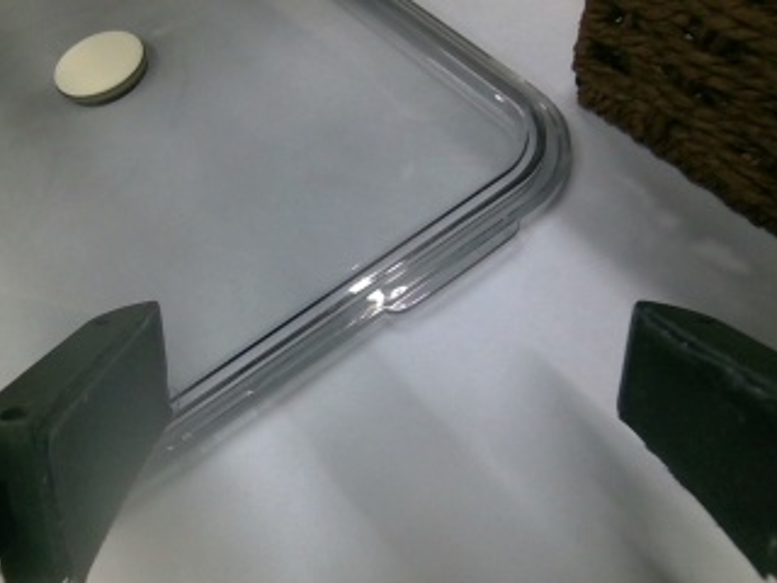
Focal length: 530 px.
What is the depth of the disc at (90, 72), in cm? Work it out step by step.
Real size ≈ 3.5 cm
Edge pixels: (56, 86), (144, 51)
Size in pixels = √((144 - 56)² + (86 - 51)²) = 95 px
Depth = focal length · real size / size in pixels = 530 · 3.5 / 95 = 19.5 cm
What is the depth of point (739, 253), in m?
0.13
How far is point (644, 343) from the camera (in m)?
0.08
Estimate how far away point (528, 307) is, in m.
0.13
